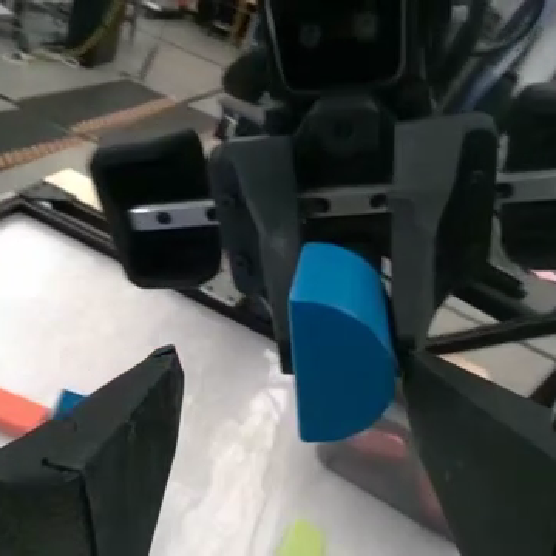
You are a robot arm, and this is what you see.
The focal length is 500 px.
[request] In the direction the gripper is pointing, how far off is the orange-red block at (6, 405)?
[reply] 10.5 inches
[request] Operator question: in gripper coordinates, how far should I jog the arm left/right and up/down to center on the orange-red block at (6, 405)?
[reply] left by 8.6 inches, down by 7.4 inches
